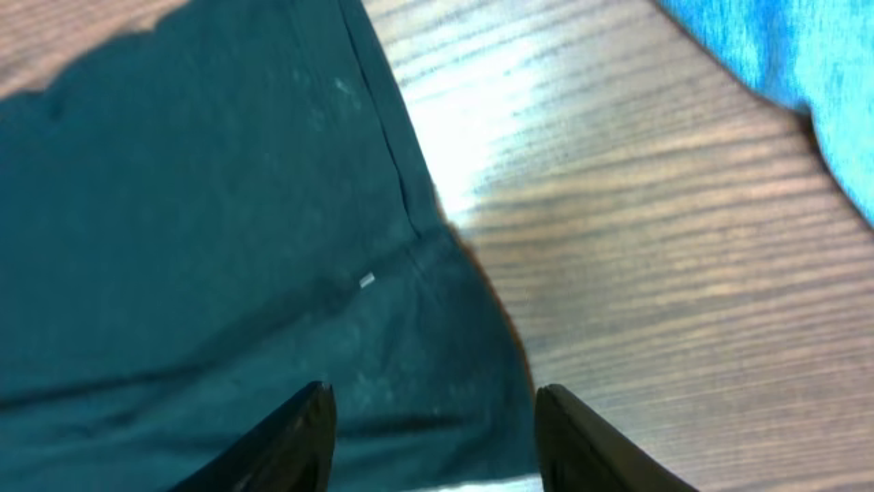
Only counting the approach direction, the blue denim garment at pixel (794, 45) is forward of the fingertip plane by 10.4 cm.
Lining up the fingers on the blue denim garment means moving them 13.1 cm to the right and 7.0 cm up.
